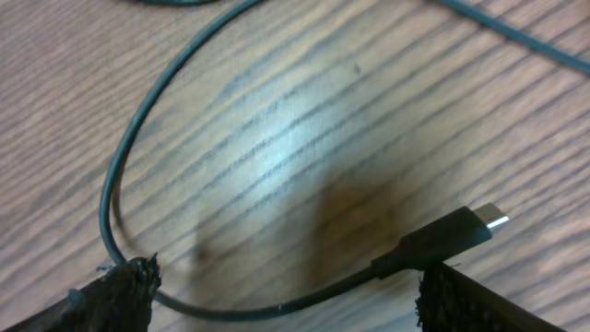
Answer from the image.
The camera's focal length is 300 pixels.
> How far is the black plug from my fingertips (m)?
0.051
